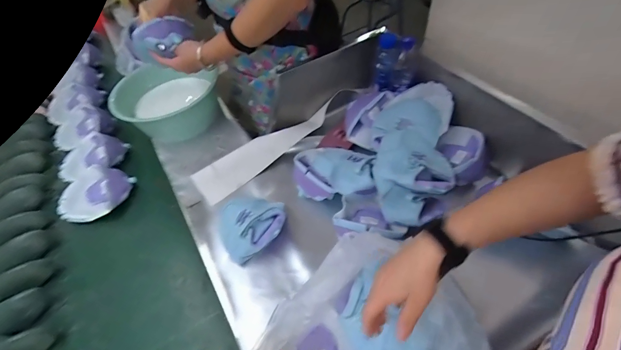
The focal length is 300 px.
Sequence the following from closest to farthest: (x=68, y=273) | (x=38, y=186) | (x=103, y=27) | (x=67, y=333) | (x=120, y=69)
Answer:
(x=67, y=333)
(x=68, y=273)
(x=38, y=186)
(x=120, y=69)
(x=103, y=27)

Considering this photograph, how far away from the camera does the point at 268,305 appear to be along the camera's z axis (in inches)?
22.84

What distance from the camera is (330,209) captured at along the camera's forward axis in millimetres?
688

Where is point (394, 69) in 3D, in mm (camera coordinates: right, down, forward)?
(216, -271, 774)

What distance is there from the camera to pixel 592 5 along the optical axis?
468mm

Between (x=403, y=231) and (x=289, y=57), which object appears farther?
(x=289, y=57)

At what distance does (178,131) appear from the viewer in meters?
0.85

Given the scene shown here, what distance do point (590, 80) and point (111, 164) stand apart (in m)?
1.10

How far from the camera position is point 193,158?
2.730ft

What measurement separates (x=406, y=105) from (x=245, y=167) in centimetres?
42.1

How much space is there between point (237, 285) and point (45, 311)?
420 mm

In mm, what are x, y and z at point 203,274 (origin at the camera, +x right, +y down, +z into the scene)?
(-232, 216, 652)

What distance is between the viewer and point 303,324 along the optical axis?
17.94 inches

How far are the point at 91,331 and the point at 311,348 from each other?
44.9 cm

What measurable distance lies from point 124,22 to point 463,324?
1.80 metres

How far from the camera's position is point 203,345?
0.57 meters

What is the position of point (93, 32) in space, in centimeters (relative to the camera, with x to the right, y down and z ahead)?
(-109.6, -71.6, 152.0)

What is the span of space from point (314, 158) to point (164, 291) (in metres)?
0.44

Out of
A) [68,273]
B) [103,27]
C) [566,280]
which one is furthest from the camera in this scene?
[103,27]

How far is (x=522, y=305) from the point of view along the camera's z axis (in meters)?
0.52

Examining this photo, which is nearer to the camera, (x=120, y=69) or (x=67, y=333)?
(x=67, y=333)

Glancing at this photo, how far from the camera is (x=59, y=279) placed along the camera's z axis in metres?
0.68

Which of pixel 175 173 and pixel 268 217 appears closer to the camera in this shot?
pixel 268 217
